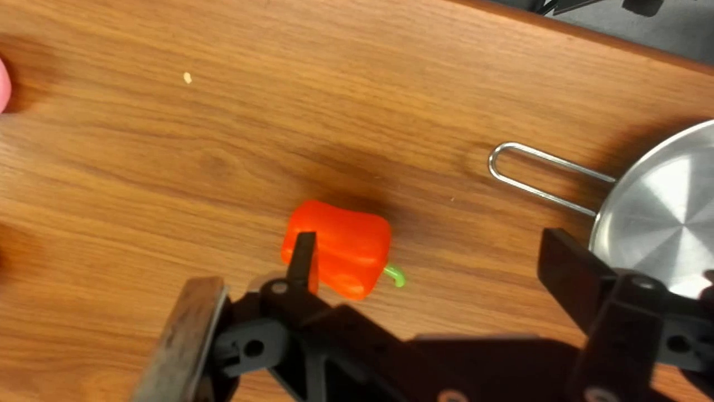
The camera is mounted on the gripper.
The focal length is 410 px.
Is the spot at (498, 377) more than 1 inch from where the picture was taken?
yes
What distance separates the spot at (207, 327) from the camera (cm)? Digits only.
9.7
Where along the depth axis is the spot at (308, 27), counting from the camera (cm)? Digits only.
21.6
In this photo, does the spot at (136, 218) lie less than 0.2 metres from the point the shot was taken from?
no
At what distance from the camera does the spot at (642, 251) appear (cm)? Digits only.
25.5
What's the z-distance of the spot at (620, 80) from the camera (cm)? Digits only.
22.0
